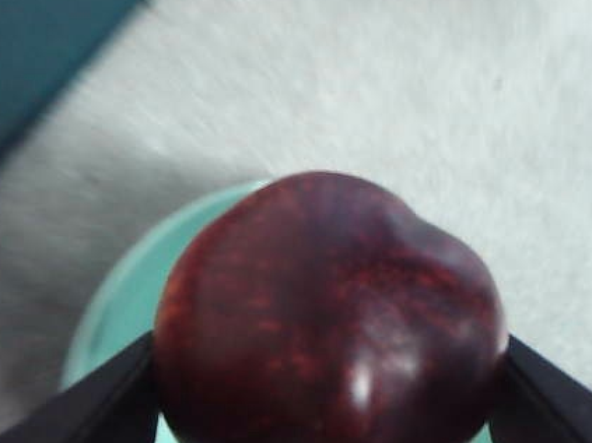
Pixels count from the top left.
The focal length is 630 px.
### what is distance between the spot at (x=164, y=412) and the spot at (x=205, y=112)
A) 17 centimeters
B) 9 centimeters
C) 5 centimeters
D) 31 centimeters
A

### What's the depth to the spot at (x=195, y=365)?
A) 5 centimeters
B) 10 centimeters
B

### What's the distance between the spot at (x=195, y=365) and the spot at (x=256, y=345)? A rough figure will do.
1 centimeter

